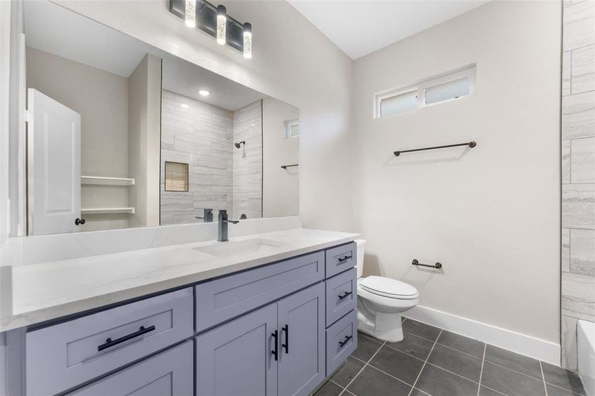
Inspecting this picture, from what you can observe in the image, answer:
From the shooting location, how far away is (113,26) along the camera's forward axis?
1098mm

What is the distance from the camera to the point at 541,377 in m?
1.53

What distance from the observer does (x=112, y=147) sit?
3.60 feet

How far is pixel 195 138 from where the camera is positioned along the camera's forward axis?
1.42 m

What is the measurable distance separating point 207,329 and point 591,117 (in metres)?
2.42

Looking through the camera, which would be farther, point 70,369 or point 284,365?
point 284,365

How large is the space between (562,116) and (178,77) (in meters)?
2.40

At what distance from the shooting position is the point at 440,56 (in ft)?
6.97

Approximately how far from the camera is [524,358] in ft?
5.61

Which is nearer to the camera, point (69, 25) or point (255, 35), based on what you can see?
point (69, 25)

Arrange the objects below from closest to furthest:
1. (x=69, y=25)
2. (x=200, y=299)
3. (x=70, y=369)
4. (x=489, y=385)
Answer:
(x=70, y=369) < (x=200, y=299) < (x=69, y=25) < (x=489, y=385)

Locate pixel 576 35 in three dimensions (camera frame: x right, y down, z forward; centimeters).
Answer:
(178, -104, 157)

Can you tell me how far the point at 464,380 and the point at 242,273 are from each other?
1.56 metres

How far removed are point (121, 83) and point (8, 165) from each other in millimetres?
683

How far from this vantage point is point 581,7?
1.56 metres

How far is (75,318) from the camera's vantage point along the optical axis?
61cm

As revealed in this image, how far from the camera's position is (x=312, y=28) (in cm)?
218

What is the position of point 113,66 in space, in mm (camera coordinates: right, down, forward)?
(-821, -584, 1101)

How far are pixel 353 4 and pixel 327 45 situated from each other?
0.45m

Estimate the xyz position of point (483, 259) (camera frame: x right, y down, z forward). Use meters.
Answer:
(1.45, 0.48, 1.93)

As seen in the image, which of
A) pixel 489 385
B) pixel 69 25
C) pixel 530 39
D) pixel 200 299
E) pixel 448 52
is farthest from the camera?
pixel 448 52

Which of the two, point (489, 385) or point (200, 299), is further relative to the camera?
point (489, 385)

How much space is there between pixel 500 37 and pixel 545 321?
207 centimetres
